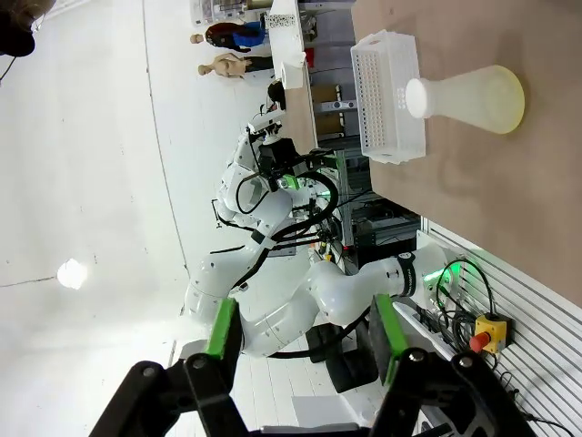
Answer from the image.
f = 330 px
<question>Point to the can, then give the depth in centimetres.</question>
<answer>This photo doesn't show any can.</answer>
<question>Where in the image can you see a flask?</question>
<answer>(468, 97)</answer>
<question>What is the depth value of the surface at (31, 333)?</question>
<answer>Around 337 centimeters.</answer>
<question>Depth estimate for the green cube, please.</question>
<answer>This photo doesn't show any green cube.</answer>
